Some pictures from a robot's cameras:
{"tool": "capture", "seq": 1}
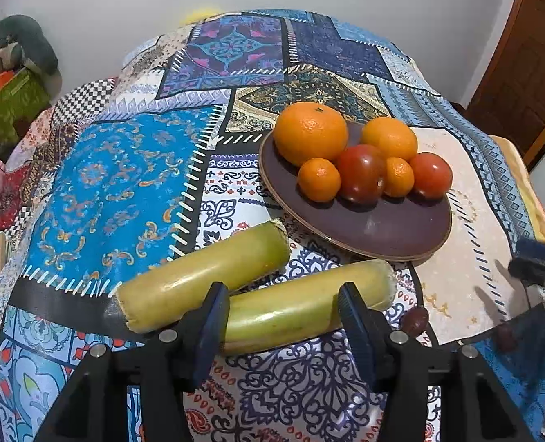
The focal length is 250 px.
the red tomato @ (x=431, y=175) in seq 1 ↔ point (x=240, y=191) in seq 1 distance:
7.0 inches.
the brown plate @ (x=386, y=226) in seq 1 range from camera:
7.9 inches.
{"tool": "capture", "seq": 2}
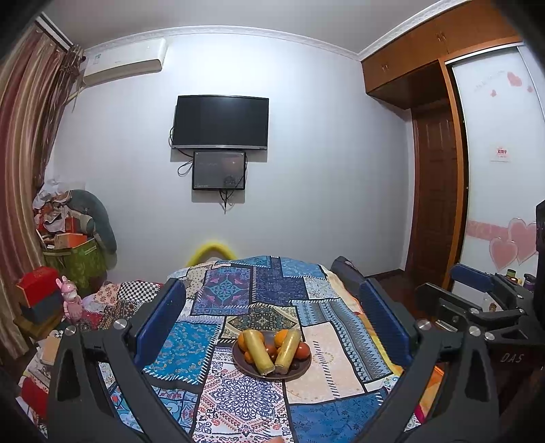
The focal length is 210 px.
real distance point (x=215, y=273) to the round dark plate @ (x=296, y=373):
21.7 inches.
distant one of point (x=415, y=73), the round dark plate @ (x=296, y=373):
Point (x=415, y=73).
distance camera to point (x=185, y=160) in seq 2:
57.9 inches.
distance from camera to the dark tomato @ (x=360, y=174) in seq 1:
7.3 inches.
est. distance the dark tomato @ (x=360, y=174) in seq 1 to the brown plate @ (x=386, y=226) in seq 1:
2.1 inches.
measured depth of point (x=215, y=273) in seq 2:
32.4 inches.
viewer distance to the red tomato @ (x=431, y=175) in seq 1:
7.8 inches.
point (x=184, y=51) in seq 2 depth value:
50.3 inches.
